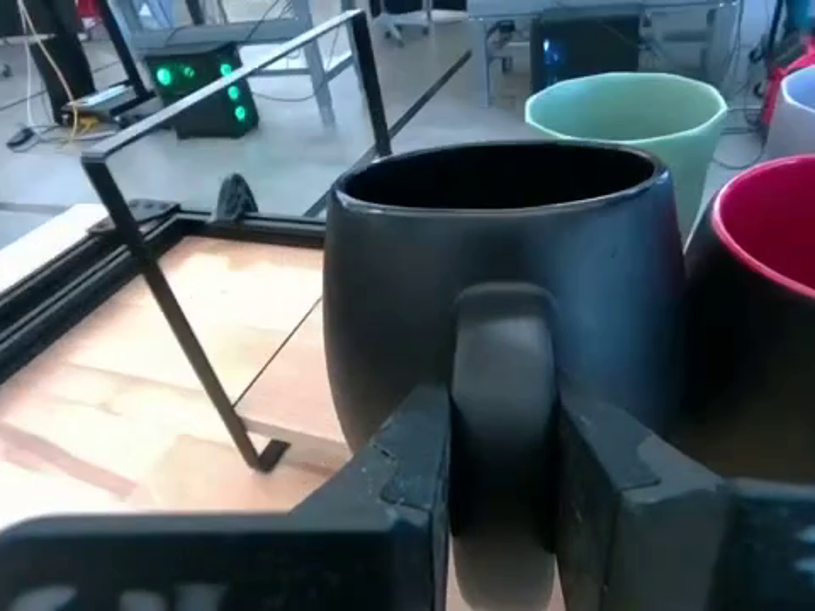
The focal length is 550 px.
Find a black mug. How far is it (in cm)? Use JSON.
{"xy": [505, 260], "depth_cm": 11.1}
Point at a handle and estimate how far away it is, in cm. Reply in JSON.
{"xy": [505, 353], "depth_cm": 9.6}
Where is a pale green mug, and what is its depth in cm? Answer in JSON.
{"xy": [651, 111], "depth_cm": 28.3}
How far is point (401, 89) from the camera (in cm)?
354.9
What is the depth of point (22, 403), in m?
0.363
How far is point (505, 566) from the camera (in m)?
0.097
